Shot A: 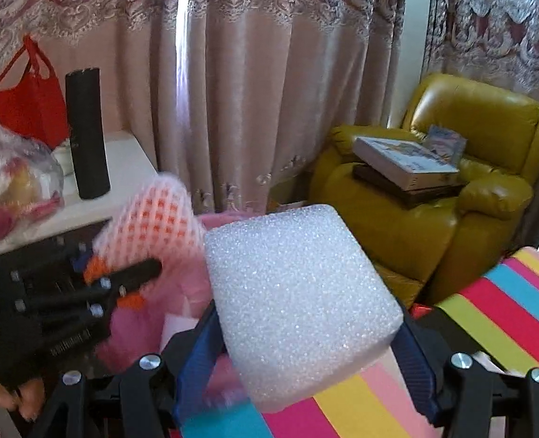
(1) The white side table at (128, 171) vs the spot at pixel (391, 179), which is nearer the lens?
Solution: The white side table at (128, 171)
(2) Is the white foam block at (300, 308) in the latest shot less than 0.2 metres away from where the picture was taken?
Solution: Yes
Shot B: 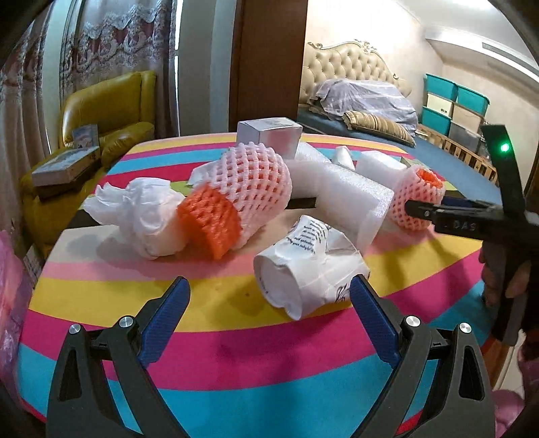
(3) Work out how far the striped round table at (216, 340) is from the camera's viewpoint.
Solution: 0.120 metres
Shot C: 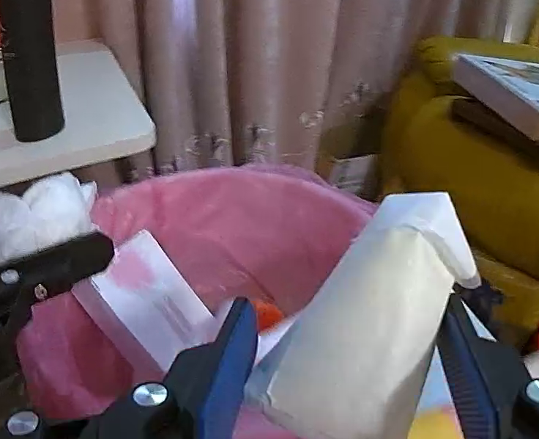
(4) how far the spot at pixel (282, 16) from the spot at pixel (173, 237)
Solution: 0.856 metres
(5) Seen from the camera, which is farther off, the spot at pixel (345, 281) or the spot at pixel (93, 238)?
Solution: The spot at pixel (93, 238)
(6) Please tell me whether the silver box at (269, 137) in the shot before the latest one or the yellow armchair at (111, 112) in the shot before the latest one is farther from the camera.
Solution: The yellow armchair
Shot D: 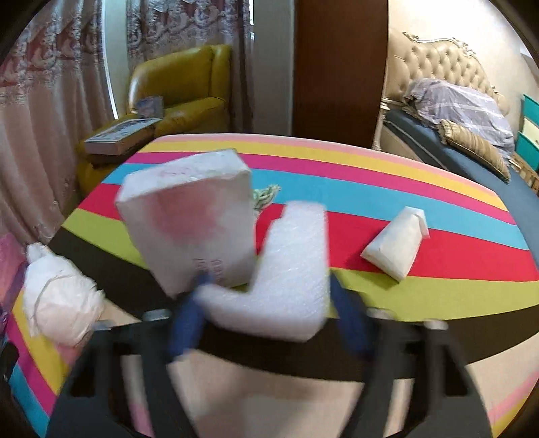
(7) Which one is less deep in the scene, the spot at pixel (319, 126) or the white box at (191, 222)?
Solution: The white box at (191, 222)
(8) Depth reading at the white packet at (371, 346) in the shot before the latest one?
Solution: 0.103 metres
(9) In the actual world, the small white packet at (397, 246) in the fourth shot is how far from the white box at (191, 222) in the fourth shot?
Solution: 0.145 metres
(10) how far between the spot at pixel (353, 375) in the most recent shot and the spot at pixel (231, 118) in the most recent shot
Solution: 1.703 metres
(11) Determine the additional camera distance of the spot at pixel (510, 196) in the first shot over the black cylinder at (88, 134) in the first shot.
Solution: 0.300 metres
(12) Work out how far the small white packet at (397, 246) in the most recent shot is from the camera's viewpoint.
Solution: 0.139 metres
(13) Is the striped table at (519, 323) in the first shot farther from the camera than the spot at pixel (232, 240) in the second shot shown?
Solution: Yes
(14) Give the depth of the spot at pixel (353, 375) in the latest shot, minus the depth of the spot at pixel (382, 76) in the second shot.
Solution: -1.729 metres
